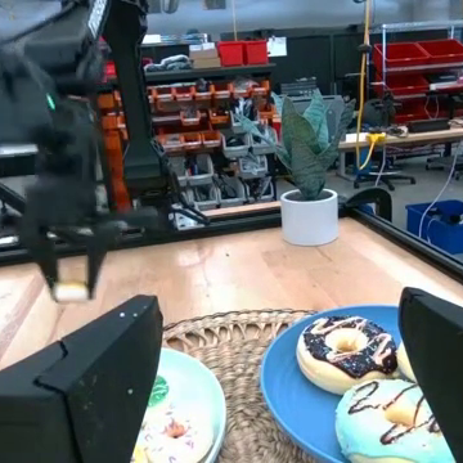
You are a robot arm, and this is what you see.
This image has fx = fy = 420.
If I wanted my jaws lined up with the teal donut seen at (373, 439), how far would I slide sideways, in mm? Right 66 mm.
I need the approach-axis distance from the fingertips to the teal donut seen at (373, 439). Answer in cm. 9.1 cm.
